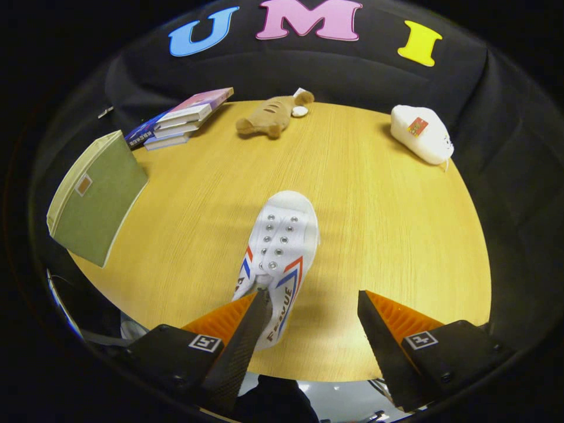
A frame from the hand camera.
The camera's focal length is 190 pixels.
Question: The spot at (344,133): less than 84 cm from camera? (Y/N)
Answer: Y.

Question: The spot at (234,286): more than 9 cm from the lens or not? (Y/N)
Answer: Y.

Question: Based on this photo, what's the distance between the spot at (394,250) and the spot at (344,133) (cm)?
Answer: 36.8 cm.

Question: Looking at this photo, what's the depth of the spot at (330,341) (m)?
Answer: 0.166 m.

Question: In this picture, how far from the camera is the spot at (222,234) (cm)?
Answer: 27.6 cm.

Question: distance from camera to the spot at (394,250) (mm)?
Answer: 232 mm.

